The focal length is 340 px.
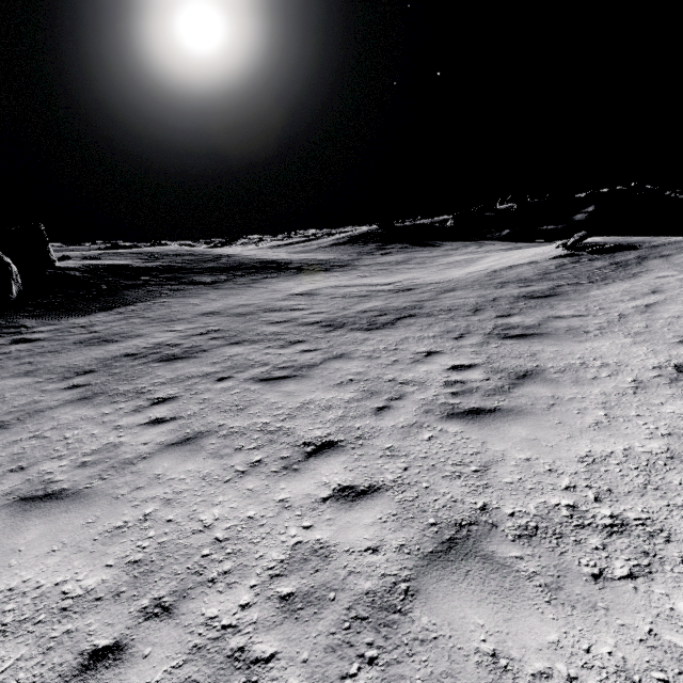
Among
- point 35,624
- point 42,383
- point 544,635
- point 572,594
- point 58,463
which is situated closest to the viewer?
point 544,635

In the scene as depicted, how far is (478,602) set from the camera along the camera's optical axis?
2434 millimetres

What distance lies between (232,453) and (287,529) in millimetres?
1830

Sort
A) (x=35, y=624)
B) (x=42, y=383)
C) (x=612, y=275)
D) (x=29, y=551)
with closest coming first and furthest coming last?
(x=35, y=624), (x=29, y=551), (x=42, y=383), (x=612, y=275)

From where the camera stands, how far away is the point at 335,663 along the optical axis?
2.17 meters

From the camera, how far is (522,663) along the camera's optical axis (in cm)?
206

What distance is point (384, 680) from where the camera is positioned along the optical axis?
6.75 ft

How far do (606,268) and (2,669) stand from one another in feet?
56.9

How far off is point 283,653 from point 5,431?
7292 mm

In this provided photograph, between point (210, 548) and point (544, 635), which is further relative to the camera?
point (210, 548)

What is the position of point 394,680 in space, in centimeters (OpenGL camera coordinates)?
(32, -203, -205)

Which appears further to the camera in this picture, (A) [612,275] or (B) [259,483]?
(A) [612,275]

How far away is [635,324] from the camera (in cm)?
769

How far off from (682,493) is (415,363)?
15.2 feet

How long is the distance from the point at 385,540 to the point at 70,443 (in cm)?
554

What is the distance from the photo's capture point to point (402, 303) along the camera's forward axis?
45.6 ft

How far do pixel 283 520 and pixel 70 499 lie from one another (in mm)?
2854

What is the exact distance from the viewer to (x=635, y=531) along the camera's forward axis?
280 cm

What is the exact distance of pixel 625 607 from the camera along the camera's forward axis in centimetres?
227

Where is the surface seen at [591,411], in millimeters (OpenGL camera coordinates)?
(3478, -971, -4746)

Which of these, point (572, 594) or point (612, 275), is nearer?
point (572, 594)

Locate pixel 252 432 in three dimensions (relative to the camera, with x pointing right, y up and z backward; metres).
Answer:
(-1.38, -1.42, -5.30)

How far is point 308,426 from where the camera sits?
5.29 metres
